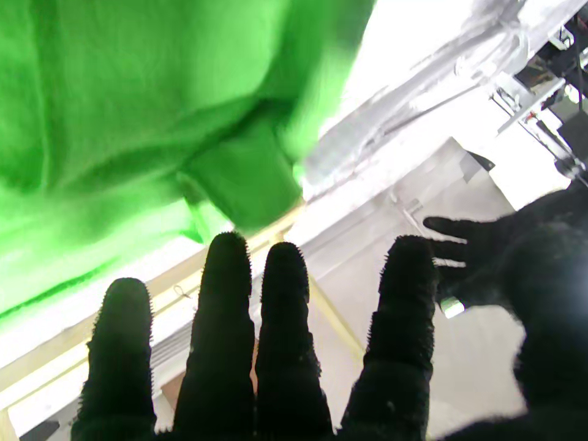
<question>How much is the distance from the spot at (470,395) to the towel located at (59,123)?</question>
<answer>77.3 cm.</answer>
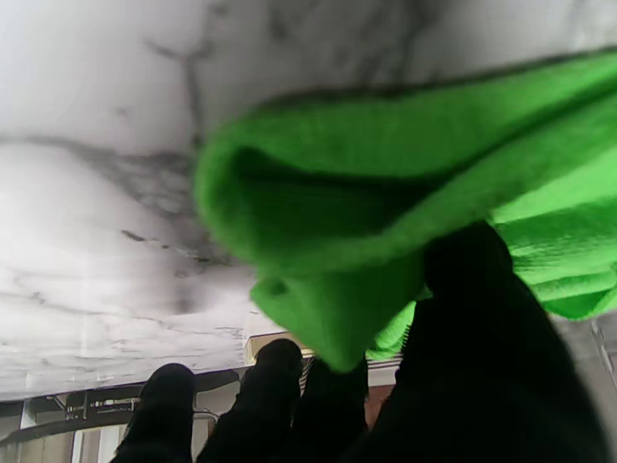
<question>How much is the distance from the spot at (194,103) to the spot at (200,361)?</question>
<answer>34.7 cm.</answer>
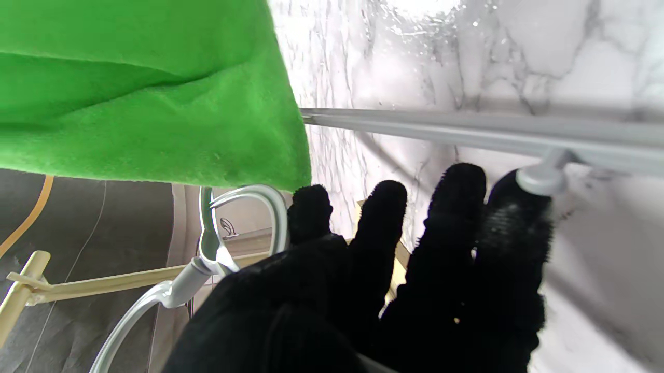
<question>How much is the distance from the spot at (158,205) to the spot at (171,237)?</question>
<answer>12.5 cm.</answer>
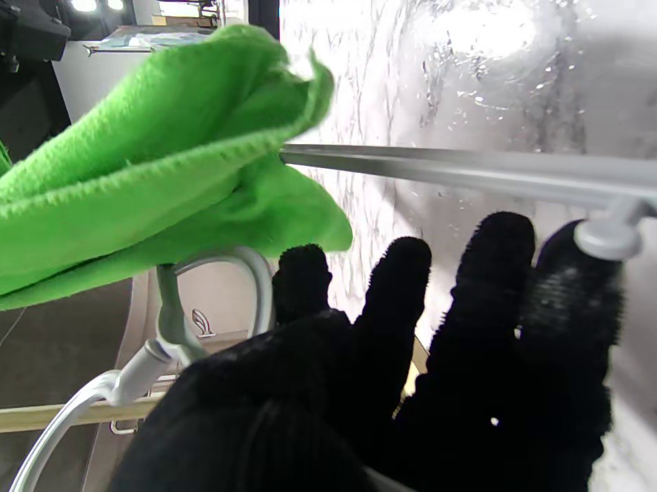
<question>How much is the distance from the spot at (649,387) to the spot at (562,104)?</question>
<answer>11.4 cm.</answer>
